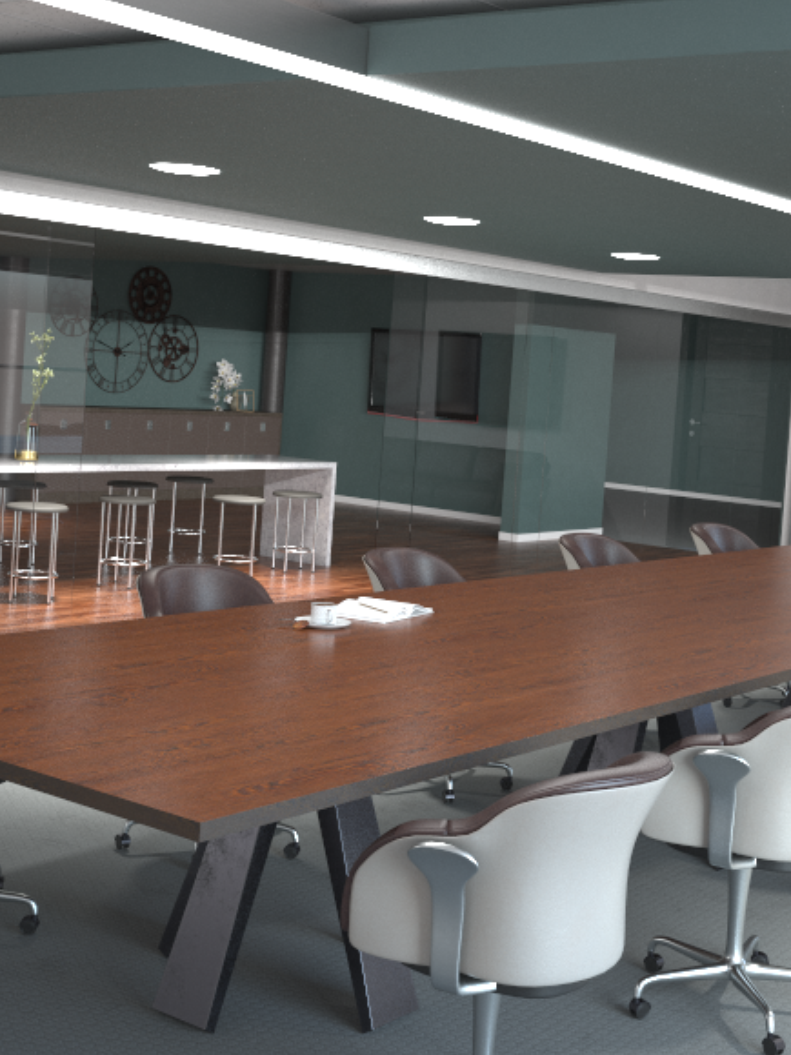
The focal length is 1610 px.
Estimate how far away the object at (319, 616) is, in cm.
416.1
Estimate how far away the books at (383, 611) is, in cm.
442.9
